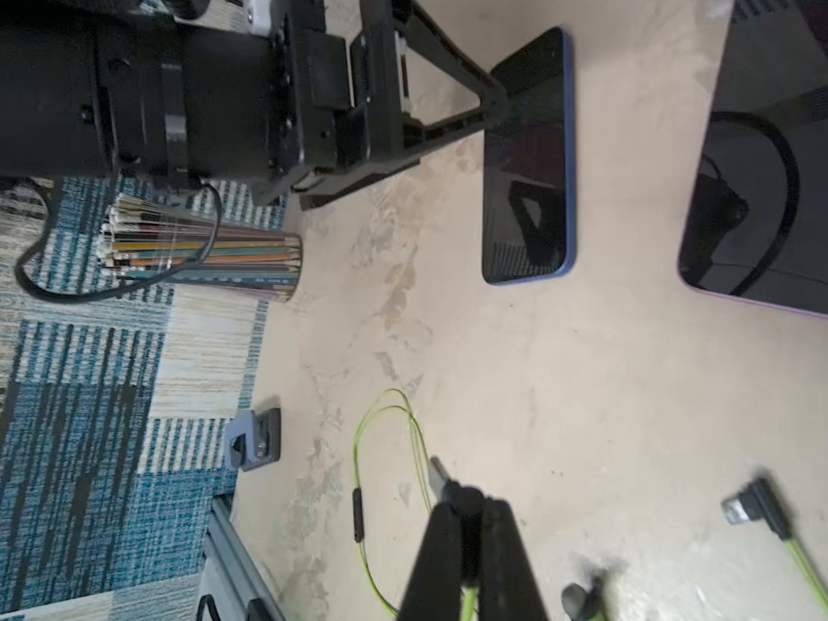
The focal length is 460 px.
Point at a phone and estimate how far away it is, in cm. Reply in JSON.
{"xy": [528, 206], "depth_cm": 28.8}
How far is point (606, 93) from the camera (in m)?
0.26
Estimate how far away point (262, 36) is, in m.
0.20
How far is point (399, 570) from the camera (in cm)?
33.3
